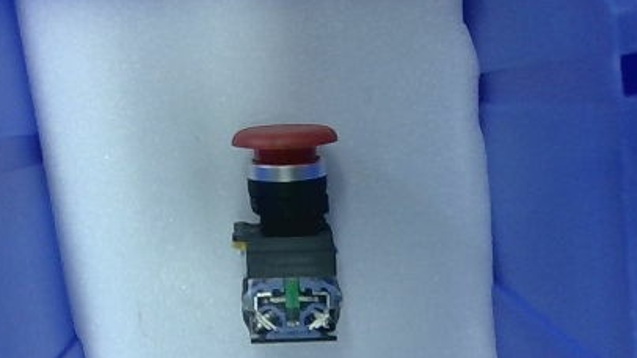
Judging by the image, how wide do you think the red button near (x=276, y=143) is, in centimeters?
1.4 centimeters
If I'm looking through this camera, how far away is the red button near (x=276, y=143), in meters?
0.249 meters
